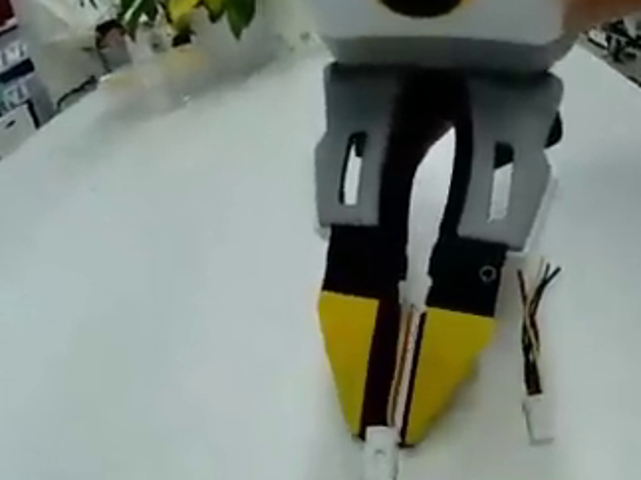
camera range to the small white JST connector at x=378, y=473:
11.6 centimetres.
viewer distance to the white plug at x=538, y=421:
12.0 centimetres.
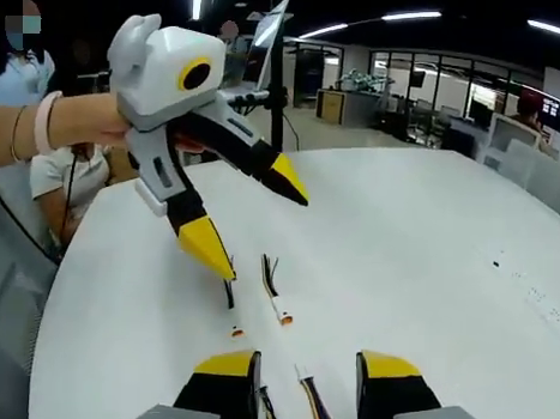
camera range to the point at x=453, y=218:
36.4 centimetres.
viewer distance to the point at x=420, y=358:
16.0 centimetres.
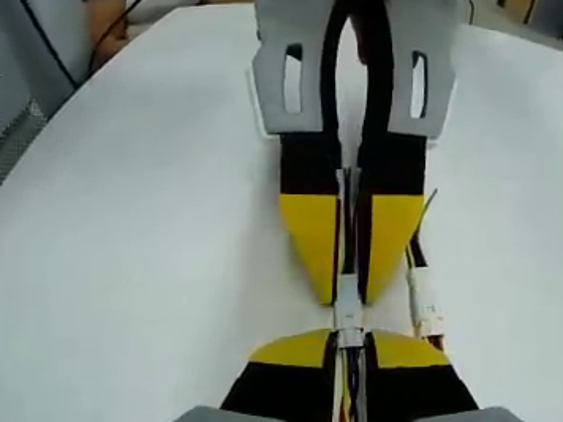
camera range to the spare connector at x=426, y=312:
13.0 centimetres.
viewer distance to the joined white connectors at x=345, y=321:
13.0 centimetres.
